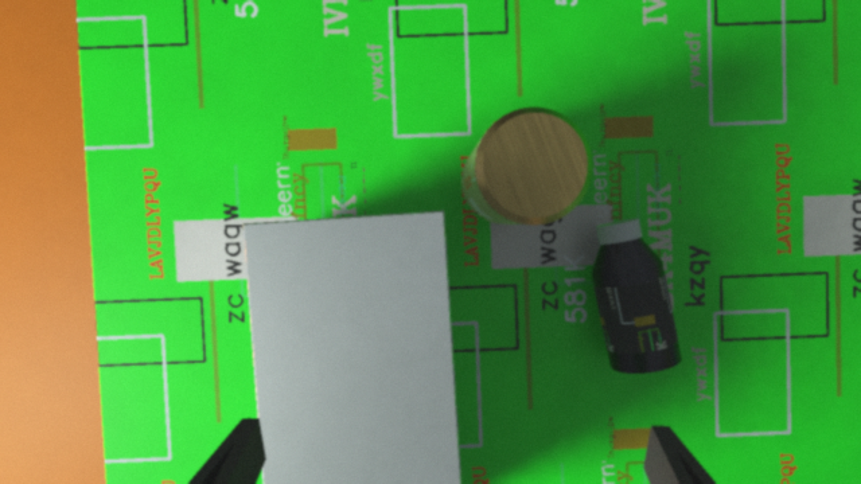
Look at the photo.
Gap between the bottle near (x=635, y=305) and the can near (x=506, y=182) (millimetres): 41
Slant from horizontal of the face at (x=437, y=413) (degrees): 0
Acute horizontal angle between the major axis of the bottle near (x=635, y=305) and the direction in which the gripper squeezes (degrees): 78
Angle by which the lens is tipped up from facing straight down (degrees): 2
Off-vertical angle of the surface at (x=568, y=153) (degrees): 90
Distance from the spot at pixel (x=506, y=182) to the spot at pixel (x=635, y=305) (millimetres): 148
